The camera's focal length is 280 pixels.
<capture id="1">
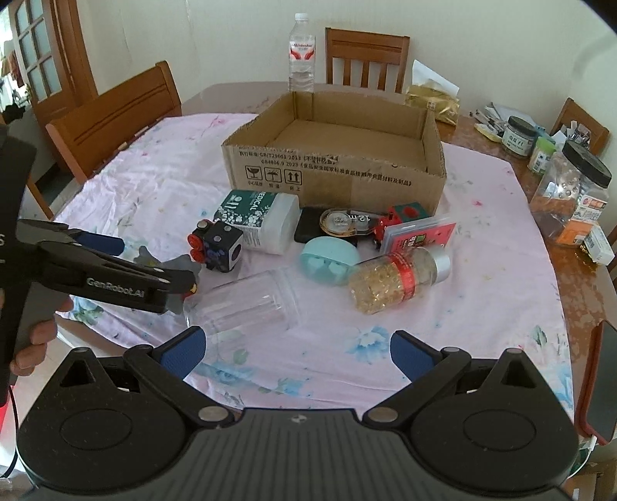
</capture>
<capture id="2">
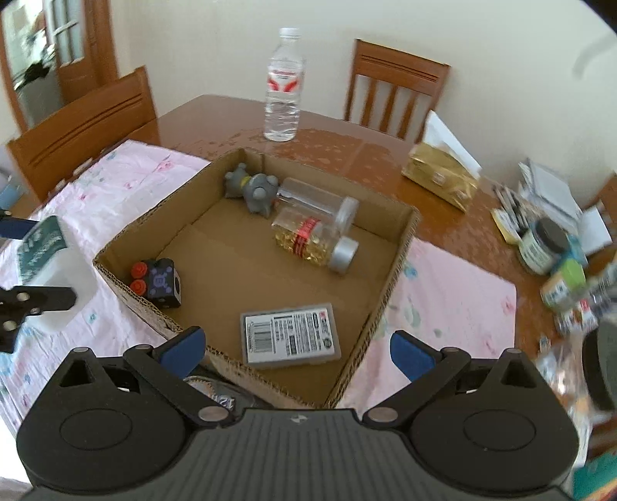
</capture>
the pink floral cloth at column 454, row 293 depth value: 0.325 meters.
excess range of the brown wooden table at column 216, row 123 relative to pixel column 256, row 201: 0.206 meters.
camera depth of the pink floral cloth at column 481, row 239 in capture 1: 0.306 meters.
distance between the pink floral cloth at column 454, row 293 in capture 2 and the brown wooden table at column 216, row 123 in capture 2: 0.555 meters.
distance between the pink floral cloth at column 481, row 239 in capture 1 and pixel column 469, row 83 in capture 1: 1.258 meters.
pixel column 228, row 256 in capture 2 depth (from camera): 0.318 meters.
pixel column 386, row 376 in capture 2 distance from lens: 0.260 meters.
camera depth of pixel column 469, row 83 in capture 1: 1.007 meters.
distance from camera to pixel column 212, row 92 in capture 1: 0.691 meters.
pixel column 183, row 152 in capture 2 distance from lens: 0.478 meters.
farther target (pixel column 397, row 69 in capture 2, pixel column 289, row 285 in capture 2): Pixel column 397, row 69 in capture 2.
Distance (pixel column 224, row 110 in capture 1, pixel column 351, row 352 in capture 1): 0.598 meters.
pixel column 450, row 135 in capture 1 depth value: 0.497 meters.
